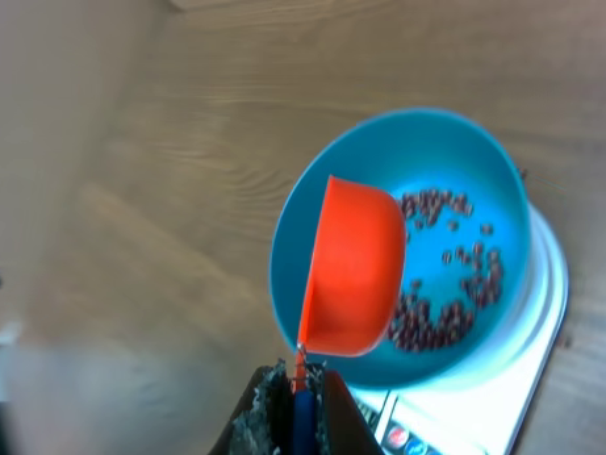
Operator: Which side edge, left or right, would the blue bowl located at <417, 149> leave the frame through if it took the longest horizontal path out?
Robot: left
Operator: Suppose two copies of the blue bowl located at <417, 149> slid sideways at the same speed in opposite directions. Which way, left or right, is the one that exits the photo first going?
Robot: right
